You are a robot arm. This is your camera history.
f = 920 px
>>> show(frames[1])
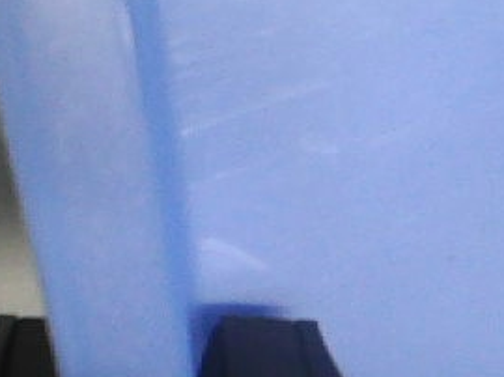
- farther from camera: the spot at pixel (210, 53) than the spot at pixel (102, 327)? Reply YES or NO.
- YES
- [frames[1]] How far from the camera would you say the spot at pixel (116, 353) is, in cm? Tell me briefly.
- 8.7cm.
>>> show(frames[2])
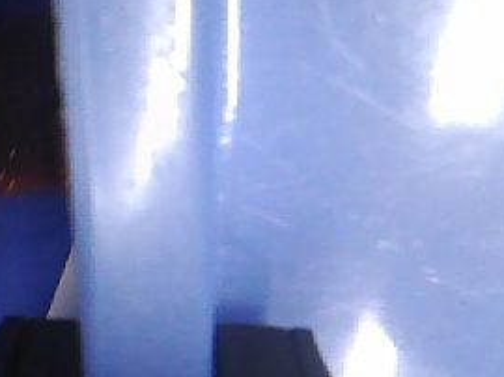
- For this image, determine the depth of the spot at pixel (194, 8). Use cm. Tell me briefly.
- Close to 8.8cm.
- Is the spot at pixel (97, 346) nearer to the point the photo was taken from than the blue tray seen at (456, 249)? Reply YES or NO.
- YES
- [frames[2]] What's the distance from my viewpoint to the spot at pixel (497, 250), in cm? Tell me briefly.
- Maybe 15.7cm.
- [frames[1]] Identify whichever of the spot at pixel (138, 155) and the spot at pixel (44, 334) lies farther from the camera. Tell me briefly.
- The spot at pixel (44, 334) is further.
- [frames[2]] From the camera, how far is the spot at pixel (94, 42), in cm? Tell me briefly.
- It's about 8.7cm away.
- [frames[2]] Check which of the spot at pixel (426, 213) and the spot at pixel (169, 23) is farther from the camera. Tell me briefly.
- Probably the spot at pixel (426, 213).
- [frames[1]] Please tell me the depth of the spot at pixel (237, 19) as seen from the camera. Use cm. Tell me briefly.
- The camera is 12.1cm from the spot at pixel (237, 19).
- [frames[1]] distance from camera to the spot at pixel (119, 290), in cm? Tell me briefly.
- Maybe 8.4cm.
